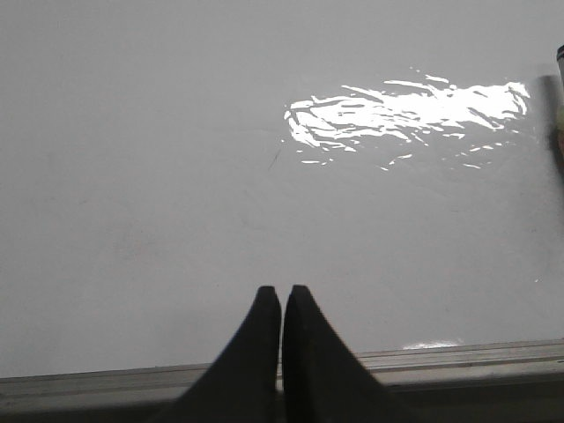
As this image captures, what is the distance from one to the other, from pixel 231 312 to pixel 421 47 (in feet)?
0.757

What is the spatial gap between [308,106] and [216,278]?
134 mm

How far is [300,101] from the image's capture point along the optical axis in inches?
11.99

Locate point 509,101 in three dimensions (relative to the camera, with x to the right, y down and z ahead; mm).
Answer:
(159, -64, 306)

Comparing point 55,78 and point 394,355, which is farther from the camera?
point 55,78

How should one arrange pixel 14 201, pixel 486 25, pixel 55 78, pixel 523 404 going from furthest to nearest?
1. pixel 486 25
2. pixel 55 78
3. pixel 14 201
4. pixel 523 404

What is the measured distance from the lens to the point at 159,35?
0.319 metres

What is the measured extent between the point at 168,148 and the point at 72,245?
83mm

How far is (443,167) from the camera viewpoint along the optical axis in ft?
0.951

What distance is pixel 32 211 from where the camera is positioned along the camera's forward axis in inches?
10.66

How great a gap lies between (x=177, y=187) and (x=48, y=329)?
0.109 meters

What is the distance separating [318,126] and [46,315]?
0.204 m

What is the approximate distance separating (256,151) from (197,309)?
10.7cm

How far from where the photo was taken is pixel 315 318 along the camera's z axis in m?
0.094

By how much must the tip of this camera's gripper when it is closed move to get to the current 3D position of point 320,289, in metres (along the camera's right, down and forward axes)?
(0.023, 0.025, 0.146)

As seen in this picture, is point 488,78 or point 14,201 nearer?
point 14,201

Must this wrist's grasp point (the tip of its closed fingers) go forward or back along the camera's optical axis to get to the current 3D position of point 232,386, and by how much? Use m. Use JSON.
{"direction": "back", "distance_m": 0.047}

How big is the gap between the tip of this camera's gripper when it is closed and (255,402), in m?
0.051

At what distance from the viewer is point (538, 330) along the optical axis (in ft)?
0.848

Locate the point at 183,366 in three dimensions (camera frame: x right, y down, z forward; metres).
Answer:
(-0.056, 0.097, 0.247)

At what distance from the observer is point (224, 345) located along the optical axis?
0.252 meters

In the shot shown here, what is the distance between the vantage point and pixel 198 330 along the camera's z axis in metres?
0.253

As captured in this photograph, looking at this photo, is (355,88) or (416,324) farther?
(355,88)

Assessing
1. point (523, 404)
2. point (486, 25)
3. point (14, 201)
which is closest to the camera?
point (523, 404)

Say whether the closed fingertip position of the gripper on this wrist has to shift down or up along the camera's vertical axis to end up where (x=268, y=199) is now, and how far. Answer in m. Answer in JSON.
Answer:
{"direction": "up", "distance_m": 0.029}

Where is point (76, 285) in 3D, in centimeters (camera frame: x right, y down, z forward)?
(-12.1, 5.3, 25.7)

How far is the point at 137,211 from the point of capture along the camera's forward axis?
27.3 centimetres
